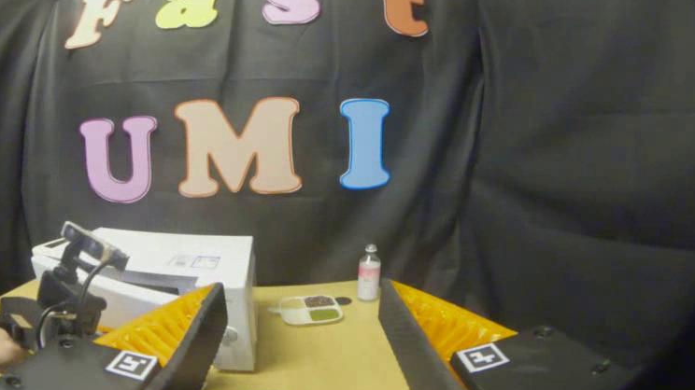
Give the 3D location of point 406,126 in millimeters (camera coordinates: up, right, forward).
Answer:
(270, 217, 1038)

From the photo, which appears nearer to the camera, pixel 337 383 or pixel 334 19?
pixel 337 383

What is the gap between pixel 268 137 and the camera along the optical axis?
3.019ft

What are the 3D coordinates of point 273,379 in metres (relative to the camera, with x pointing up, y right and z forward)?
(-0.455, -0.133, 0.515)

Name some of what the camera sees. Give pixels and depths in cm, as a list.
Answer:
- wooden table (334, 369): 57.1 cm

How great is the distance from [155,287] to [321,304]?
51.2cm

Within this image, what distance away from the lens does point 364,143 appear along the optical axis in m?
1.005

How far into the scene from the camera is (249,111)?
2.934 ft

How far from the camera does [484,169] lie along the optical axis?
1047 mm

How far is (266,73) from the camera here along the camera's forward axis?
894 mm

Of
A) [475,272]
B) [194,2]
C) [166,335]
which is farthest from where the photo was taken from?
[475,272]

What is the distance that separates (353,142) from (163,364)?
96.6cm

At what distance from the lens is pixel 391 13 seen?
3.187 ft

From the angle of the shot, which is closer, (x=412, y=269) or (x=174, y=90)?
(x=174, y=90)

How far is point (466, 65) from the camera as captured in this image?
99.4 cm

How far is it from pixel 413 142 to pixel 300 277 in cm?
66.9

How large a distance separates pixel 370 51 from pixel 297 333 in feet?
3.426

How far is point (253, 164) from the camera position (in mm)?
922
